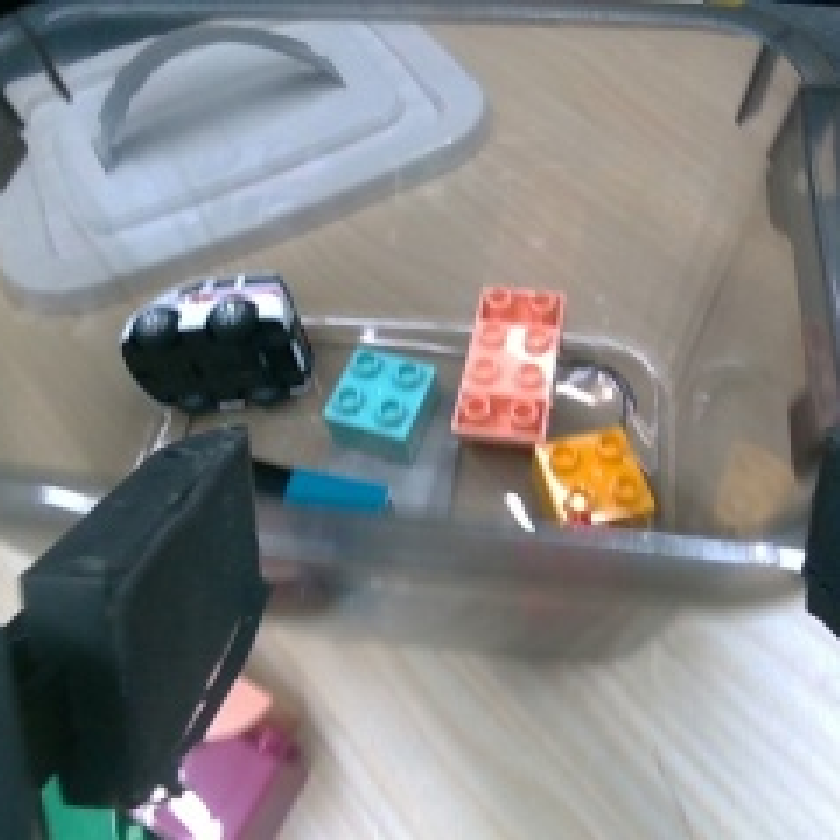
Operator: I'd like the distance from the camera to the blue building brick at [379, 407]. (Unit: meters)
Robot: 0.263
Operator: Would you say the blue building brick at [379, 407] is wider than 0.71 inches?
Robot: Yes
